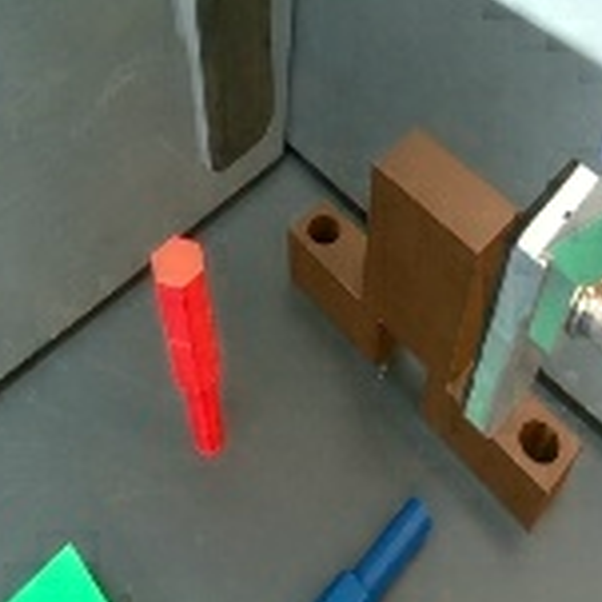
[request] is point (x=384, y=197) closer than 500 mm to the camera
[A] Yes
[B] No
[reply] A
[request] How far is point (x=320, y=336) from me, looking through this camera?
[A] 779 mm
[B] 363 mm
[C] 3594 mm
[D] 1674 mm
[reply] B
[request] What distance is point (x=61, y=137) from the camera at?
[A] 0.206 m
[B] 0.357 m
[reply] B
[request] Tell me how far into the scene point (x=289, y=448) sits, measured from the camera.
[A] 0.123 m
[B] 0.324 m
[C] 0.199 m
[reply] B
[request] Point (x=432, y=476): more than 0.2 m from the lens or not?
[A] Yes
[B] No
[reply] A
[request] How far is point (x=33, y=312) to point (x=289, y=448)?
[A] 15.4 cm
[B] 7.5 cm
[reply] A
